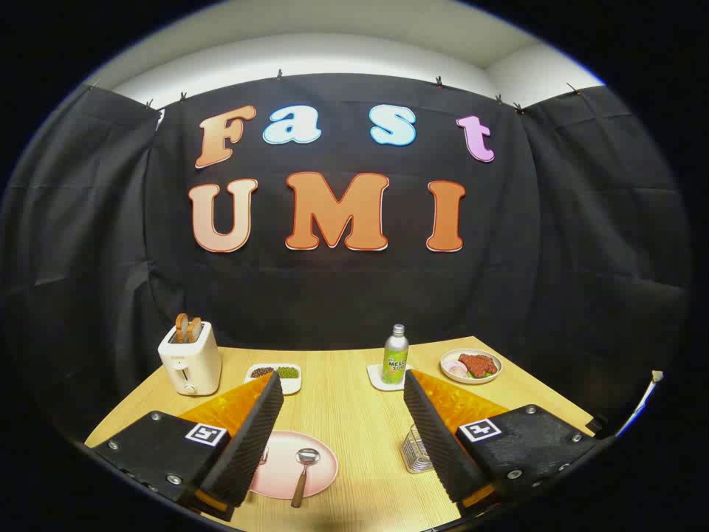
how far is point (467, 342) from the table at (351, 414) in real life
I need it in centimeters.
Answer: 55.4 cm
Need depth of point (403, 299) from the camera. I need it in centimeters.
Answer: 88.6 cm
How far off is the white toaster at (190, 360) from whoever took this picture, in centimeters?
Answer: 41.3 cm
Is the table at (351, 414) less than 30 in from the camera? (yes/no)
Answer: yes
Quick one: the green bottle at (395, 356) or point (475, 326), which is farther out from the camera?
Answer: point (475, 326)
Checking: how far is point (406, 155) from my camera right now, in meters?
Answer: 0.813 m
